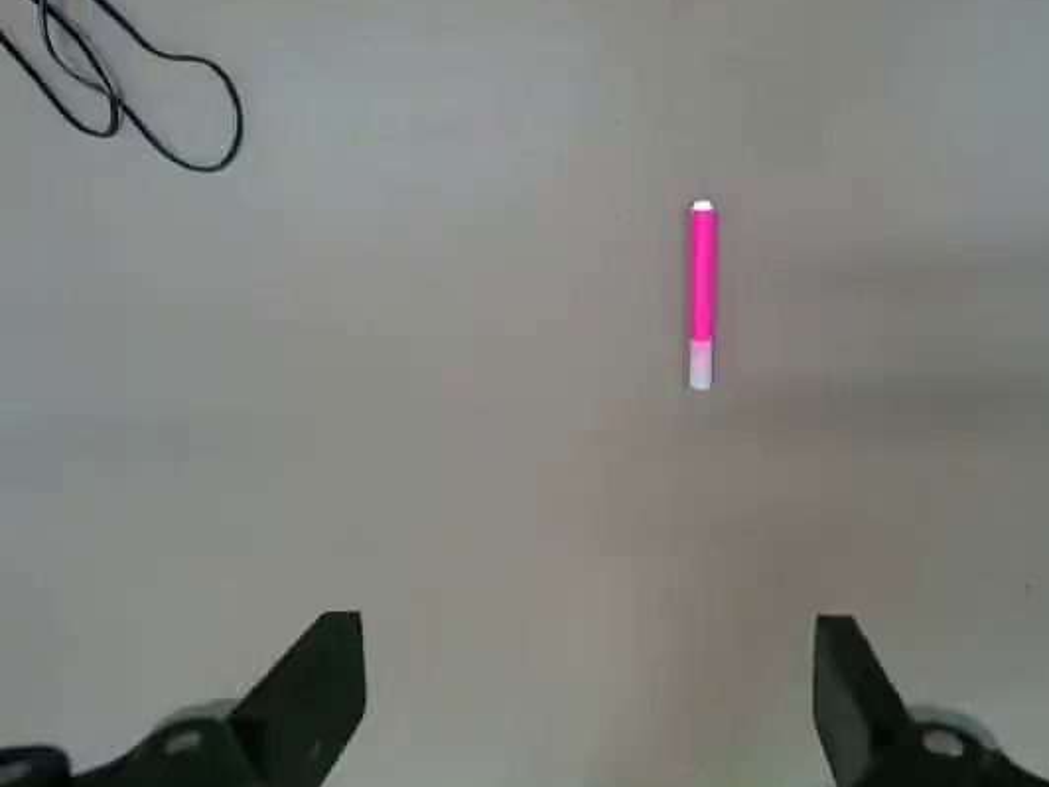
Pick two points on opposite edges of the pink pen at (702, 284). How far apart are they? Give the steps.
Real span ≈ 13.5 cm
Opposite edges: (701, 389), (703, 200)
Span in pixels = √((703 − 701)² + (389 − 200)²) = 189 px
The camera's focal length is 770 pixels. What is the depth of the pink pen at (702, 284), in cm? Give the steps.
Distance from the camera = focal length × real span / span in pixels = 770 × 13.5 / 189 = 55.0 cm
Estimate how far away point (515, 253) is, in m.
0.549
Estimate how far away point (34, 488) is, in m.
0.612
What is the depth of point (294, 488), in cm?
60.2
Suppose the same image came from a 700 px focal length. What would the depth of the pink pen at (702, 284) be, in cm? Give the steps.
Distance from the camera = focal length × real span / span in pixels = 700 × 13.5 / 189 = 50.0 cm
